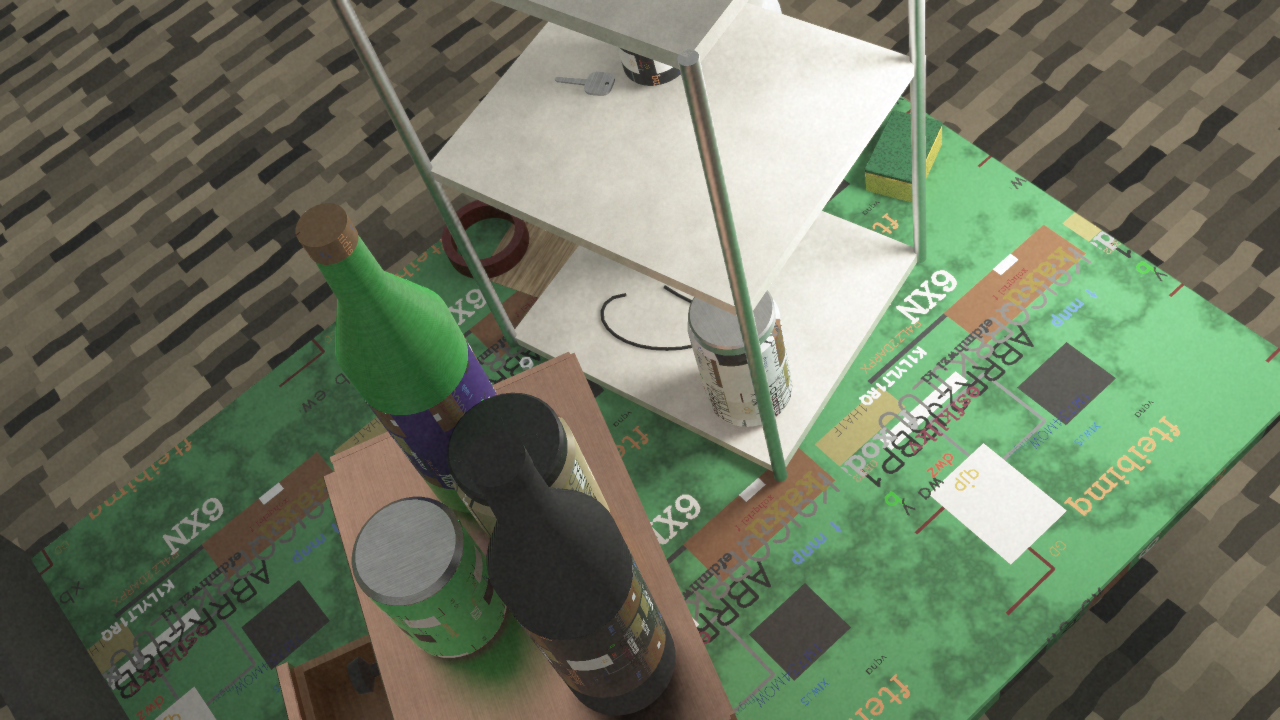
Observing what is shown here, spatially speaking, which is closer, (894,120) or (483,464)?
(483,464)

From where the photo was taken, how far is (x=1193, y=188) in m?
2.215

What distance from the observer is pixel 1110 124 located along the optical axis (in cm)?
231.3

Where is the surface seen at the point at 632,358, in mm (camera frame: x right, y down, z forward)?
(-8, -2, 1405)

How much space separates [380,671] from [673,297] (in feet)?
2.051

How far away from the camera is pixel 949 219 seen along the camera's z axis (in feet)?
4.722

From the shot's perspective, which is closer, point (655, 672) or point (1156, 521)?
point (655, 672)

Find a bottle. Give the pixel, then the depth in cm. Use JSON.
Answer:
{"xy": [571, 582], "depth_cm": 70.0}

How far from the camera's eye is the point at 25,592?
132.5cm

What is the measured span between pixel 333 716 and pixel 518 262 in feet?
1.771

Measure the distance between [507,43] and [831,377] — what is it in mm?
1568

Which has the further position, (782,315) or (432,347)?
(782,315)

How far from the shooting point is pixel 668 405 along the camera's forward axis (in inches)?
53.85

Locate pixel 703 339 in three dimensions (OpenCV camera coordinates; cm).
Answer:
(5.8, -1.9, 121.9)

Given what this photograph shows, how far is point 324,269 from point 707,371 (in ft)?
1.880

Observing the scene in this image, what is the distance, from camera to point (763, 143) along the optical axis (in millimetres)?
1148

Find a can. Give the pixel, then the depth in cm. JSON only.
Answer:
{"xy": [428, 577], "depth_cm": 82.2}

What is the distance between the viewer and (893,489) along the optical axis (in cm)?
129.1

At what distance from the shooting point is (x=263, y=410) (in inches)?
58.26
